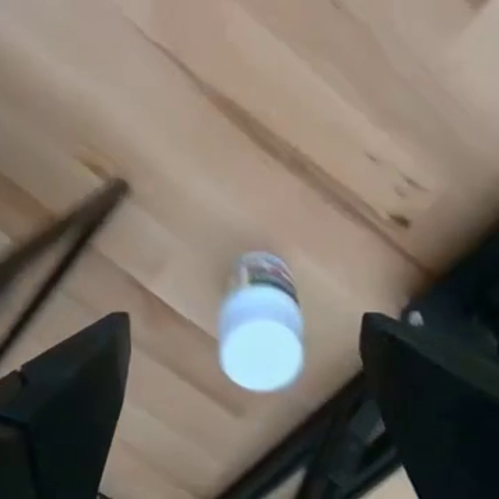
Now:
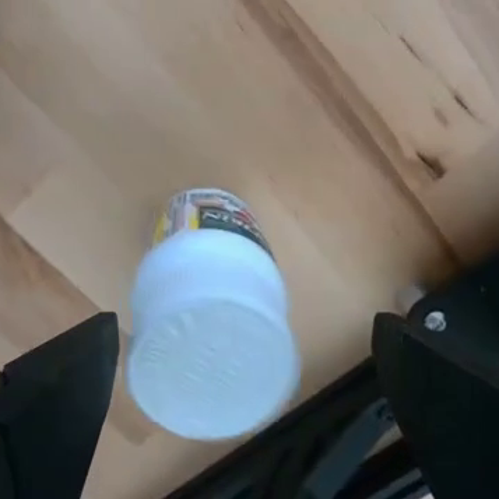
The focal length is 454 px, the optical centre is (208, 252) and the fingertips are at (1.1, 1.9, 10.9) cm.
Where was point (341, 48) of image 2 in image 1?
[329, 165]
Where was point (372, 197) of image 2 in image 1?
[364, 243]
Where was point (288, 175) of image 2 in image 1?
[307, 237]
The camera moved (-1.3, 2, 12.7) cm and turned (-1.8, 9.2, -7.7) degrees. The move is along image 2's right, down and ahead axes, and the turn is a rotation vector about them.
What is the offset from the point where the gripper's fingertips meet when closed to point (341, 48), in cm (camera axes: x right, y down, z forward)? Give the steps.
Same point in image 1: (329, 165)
Lens distortion: small
Corrected for the turn = (329, 165) rotated by (1.8, -9.2, 7.7) degrees = (265, 165)
Parallax in y = 165 - 48 = 117 px
Pixels from centre = 165 - 252 = -87 px
Depth = (focal length * move down - pixels from centre * move ahead) / parallax = (454 * 2 - (-87) * 12.7) / 117 = (908 - (-1104.9)) / 117 = 2012.9 / 117 = 17.2 cm
Right of the camera = (x - centre x) * depth / focal length = (341 - 208) * 17.2 / 454 = 5.0 cm
Down from the camera = (y - centre y) * depth / focal length = (48 - 252) * 17.2 / 454 = -7.7 cm
Offset = (right, down, depth) - fingertips = (5.0, -7.7, 17.2) - (1.1, 1.9, 10.9) = (3.9, -9.6, 6.3) cm
Would the fingertips close on that exact spot? no
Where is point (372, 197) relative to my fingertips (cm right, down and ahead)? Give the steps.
Same point in image 1: (364, 243)
Lens distortion: small
Corrected for the turn = (364, 243) rotated by (1.8, -9.2, 7.7) degrees = (287, 245)
Parallax in x = 287 - 372 = -85 px
Pixels from centre = 287 - 208 = 79 px
Depth = (focal length * move right - pixels from centre * move ahead) / parallax = (454 * (-1.3) - 79 * 12.7) / (-85) = (-590.2 - 1003.3) / (-85) = -1593.5 / (-85) = 18.7 cm
Right of the camera = (x - centre x) * depth / focal length = (372 - 208) * 18.7 / 454 = 6.8 cm
Down from the camera = (y - centre y) * depth / focal length = (197 - 252) * 18.7 / 454 = -2.3 cm
Offset = (right, down, depth) - fingertips = (6.8, -2.3, 18.7) - (1.1, 1.9, 10.9) = (5.7, -4.2, 7.8) cm
Would the fingertips close on that exact spot? no
